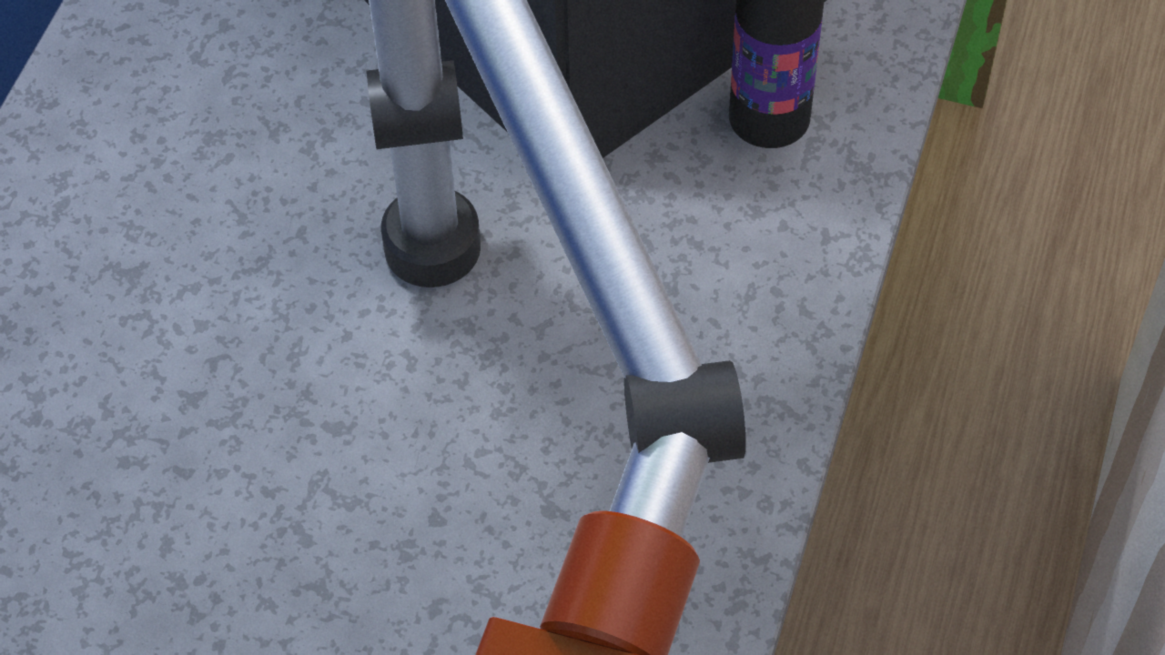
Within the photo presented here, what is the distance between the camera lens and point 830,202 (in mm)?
1571

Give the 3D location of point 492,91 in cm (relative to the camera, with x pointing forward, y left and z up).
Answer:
(116.6, 4.7, 12.5)

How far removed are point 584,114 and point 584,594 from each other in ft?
1.74

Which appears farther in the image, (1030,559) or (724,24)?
(1030,559)

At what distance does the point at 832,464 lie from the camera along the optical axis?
2288 mm

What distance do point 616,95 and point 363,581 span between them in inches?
15.36

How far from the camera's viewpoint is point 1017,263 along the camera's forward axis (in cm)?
242.2

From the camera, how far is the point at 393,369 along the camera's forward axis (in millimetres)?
1500

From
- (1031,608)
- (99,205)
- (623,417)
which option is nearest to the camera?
(623,417)

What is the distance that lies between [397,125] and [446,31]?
21.5 cm

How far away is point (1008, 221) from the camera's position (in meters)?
2.45

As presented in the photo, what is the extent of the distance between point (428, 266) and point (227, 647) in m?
0.30

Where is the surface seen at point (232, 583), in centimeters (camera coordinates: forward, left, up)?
(141.3, 22.5, -16.5)

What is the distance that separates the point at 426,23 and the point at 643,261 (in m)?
0.27

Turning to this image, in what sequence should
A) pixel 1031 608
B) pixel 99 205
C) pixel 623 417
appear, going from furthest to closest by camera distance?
pixel 1031 608, pixel 99 205, pixel 623 417

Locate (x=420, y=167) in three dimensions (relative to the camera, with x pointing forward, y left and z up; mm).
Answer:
(1439, 106, 104)

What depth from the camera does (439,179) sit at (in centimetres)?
145.7

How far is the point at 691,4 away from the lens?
5.039 feet

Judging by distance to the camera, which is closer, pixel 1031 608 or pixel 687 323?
pixel 687 323

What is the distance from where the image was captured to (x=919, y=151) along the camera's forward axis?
1.60m

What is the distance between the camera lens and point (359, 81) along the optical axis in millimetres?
1637

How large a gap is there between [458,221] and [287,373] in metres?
0.16
